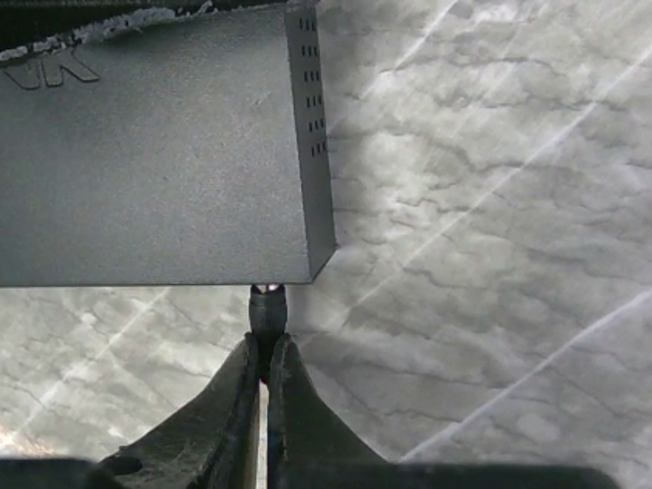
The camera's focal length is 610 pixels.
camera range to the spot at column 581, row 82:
5.0 in
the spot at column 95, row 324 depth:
6.6 in
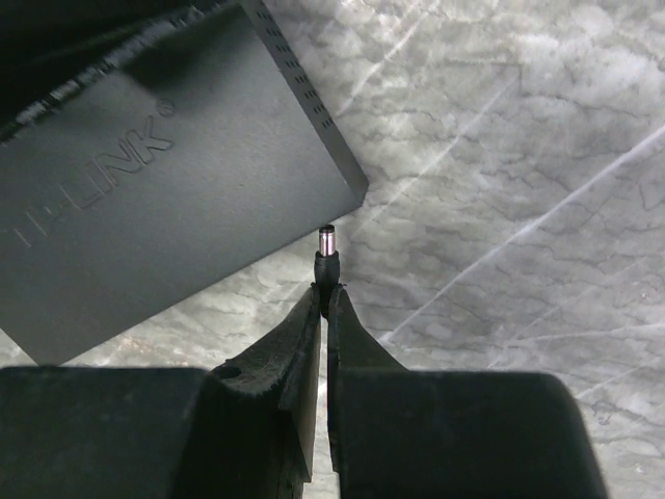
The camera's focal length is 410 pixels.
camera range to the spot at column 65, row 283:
6.0 in
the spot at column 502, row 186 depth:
5.4 in
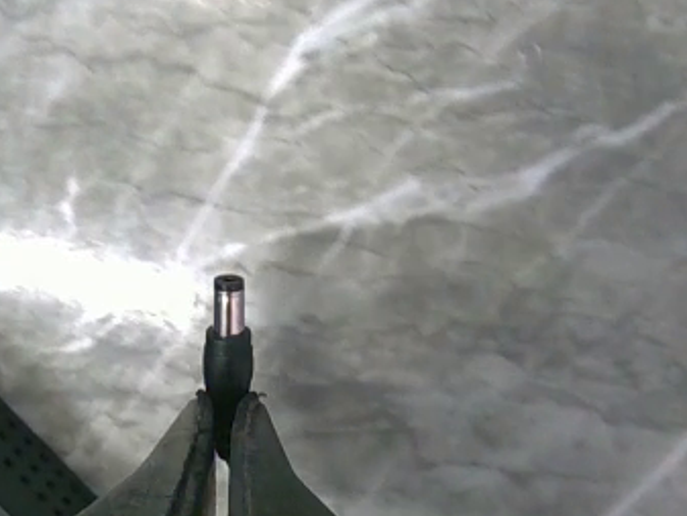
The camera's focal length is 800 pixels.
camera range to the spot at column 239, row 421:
5.1 in
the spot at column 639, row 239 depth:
6.1 in
